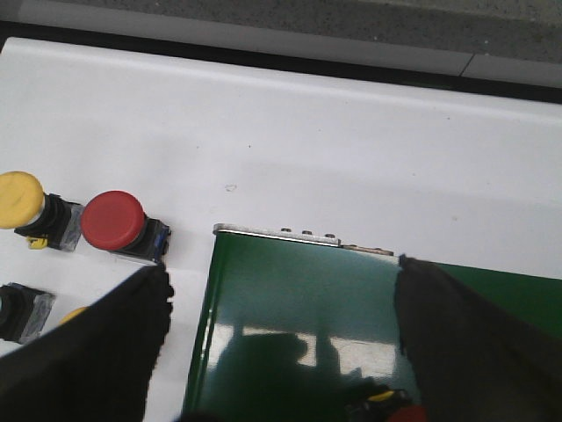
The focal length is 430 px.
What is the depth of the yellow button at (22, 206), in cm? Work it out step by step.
Actual span: about 3.4 cm
Edge pixels: (22, 171), (22, 226)
Span in the image = 226 - 171 = 55 px
Depth = focal length * actual span / span in the image = 430 * 3.4 / 55 = 26.6 cm
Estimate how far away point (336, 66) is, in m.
0.387
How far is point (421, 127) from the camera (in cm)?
37.2
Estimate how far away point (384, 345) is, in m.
0.250
